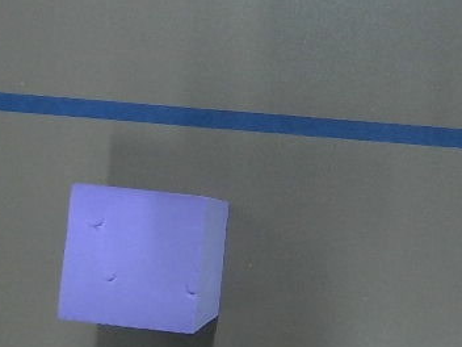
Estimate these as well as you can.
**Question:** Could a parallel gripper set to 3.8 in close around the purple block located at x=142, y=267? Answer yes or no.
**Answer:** yes

